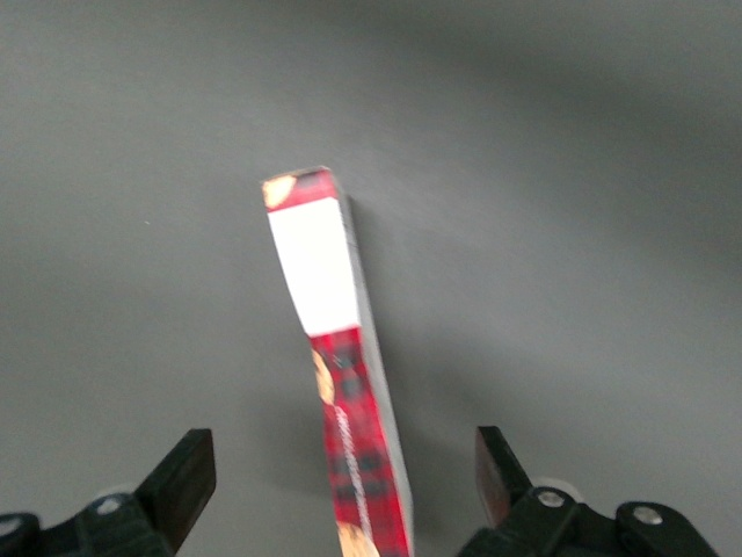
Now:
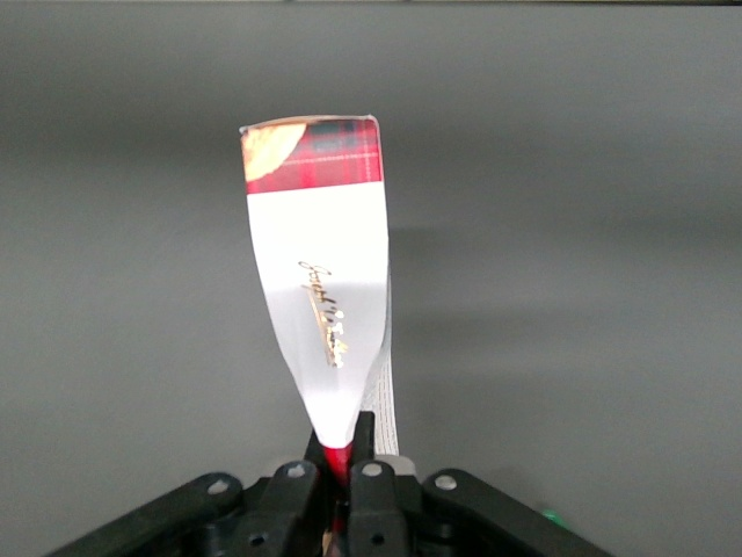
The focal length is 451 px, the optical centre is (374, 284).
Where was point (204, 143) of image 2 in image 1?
[509, 91]
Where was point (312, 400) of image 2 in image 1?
moved
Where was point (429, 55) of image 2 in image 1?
out of view
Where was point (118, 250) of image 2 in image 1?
[384, 169]
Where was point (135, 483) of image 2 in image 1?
[309, 401]
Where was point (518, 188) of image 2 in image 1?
out of view
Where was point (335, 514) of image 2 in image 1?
on the gripper
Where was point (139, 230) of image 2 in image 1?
[411, 157]
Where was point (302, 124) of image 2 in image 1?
moved
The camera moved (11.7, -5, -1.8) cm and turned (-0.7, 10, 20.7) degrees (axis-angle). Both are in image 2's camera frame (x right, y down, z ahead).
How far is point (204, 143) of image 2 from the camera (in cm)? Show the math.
Match in image 1: (509, 91)
Lens distortion: small
With the camera's turn undone = (509, 91) rotated by (0.7, -10, -20.7) degrees = (353, 68)
Disparity in x = 353 - 204 = 149 px
Pixels from centre = 353 - 374 = -21 px
Depth = (focal length * move right - pixels from centre * move ahead) / disparity = (451 * 11.7 - (-21) * (-1.8)) / 149 = (5276.7 - 37.8) / 149 = 5238.9 / 149 = 35.2 cm
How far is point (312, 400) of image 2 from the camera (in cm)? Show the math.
Match in image 1: it moved, so can't triangulate
Depth by eye: about 12.9 cm
